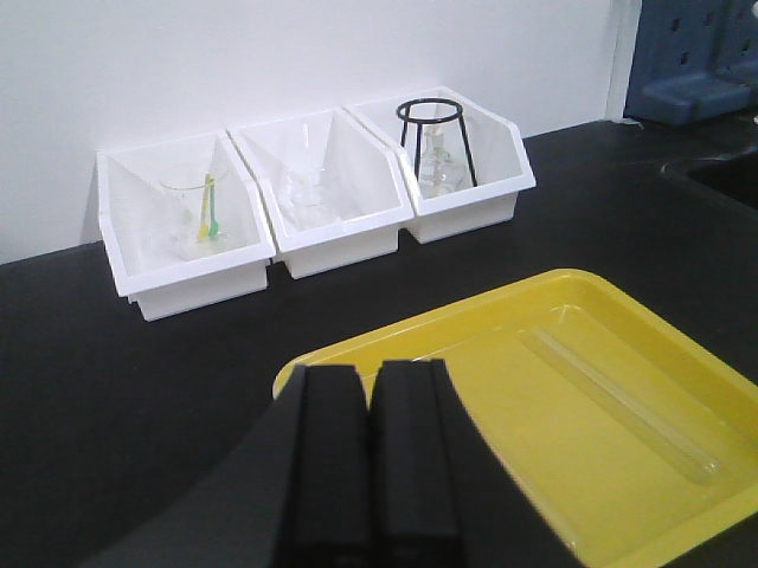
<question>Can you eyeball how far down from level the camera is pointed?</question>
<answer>36°.</answer>
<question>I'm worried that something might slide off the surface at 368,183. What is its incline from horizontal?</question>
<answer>83°.</answer>
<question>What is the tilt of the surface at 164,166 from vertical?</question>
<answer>12°.</answer>
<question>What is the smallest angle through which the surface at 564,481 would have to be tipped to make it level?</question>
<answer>2°.</answer>
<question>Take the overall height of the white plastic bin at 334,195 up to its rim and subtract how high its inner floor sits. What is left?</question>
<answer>10.5 centimetres.</answer>
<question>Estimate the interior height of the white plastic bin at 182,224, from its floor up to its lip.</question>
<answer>9.7 centimetres.</answer>
